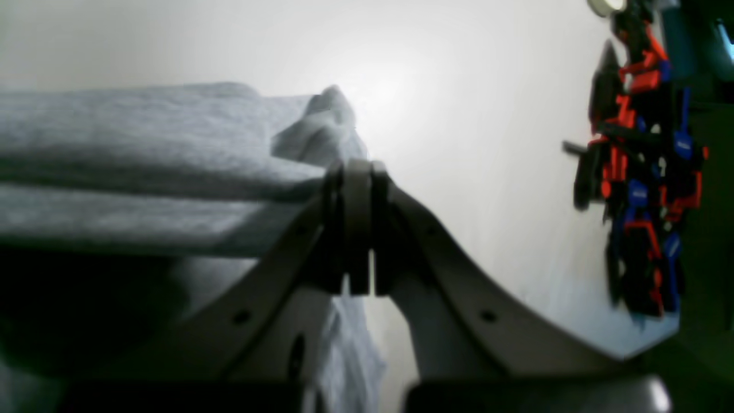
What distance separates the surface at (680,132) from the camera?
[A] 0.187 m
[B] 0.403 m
B
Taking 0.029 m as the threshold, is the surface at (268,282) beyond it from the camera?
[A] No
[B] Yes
B
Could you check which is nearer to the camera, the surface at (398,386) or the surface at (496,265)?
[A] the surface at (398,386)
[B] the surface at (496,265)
A
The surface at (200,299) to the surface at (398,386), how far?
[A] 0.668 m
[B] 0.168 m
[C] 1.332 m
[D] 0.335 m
B
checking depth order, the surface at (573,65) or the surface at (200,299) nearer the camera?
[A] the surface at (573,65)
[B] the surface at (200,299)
B
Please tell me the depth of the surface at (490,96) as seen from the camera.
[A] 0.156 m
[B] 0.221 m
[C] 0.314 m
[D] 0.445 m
C
